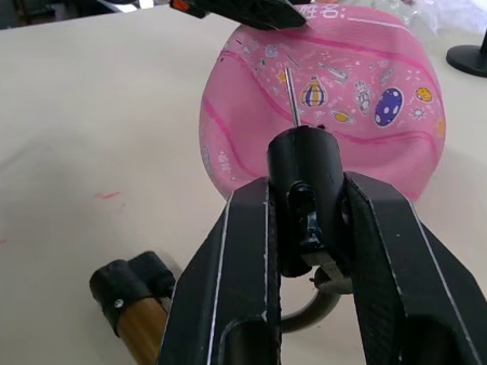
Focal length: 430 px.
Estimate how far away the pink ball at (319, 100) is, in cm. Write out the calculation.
Actual size ≈ 15.5 cm
Opposite edges: (202, 98), (442, 104)
Size in the image = √((442 - 202)² + (104 - 98)²) = 240 px
Distance from the camera = focal length · actual size / size in the image = 430 · 15.5 / 240 = 27.8 cm
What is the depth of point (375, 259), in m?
0.07
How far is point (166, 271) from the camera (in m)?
0.27
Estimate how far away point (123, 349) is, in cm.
24.6
